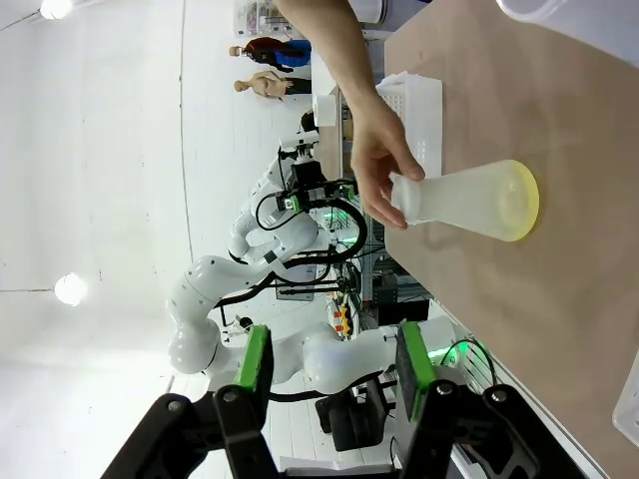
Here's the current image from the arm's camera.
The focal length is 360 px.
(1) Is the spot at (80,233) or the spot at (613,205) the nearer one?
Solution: the spot at (613,205)
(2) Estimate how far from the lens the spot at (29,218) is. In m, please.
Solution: approx. 3.52 m
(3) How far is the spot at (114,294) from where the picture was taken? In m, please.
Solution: approx. 4.05 m
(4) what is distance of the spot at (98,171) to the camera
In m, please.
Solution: approx. 3.76 m
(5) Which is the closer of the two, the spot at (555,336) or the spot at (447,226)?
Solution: the spot at (555,336)
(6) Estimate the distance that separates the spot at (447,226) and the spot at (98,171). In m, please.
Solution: approx. 4.37 m
